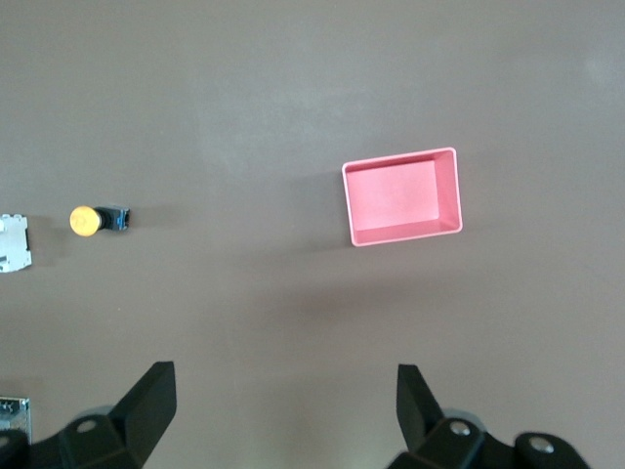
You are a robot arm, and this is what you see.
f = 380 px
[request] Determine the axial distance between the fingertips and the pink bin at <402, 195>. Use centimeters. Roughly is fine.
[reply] about 40 centimeters
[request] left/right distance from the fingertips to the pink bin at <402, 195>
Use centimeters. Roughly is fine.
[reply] 14 centimeters to the right
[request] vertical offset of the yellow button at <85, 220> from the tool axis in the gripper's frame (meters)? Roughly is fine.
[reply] 0.04 meters up
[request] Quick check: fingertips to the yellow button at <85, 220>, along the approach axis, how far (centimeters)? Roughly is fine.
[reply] about 34 centimeters
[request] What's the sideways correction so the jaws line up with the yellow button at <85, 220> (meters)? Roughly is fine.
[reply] 0.29 meters to the left
